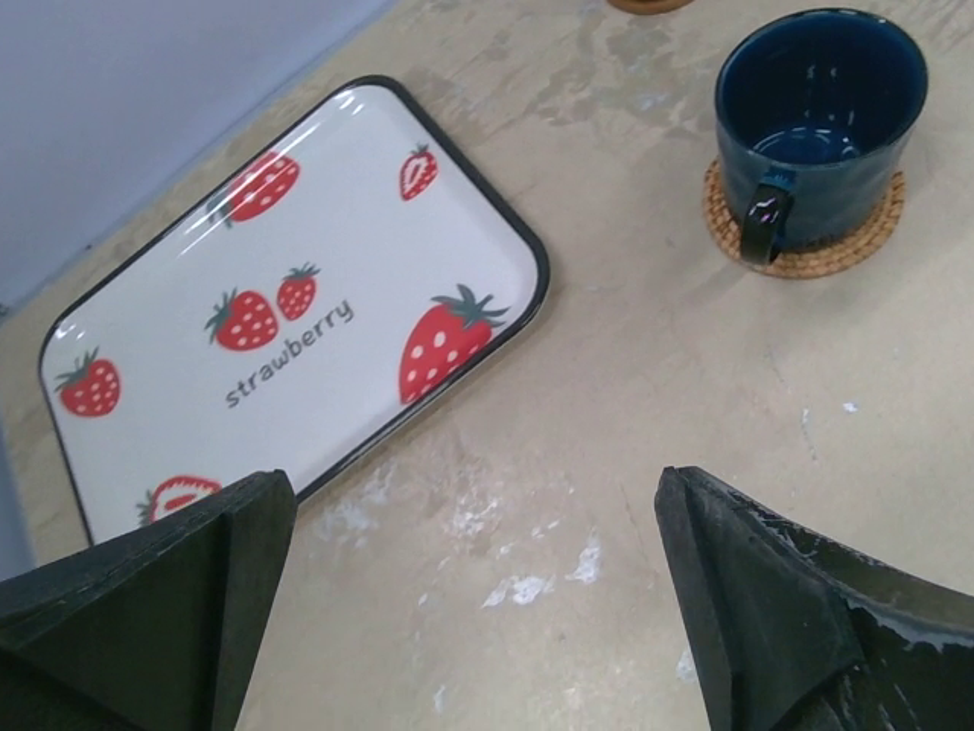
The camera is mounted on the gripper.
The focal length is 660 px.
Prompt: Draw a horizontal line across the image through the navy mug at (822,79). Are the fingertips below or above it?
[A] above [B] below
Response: [B]

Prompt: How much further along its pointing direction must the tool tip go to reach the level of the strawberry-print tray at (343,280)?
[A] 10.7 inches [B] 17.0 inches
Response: [A]

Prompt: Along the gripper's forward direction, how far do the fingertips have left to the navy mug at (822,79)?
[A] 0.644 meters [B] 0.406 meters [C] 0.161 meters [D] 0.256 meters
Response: [D]

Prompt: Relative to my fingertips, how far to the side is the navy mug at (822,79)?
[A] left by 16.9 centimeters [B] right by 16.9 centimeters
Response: [B]

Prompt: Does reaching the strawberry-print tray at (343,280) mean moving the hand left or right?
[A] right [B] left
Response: [B]

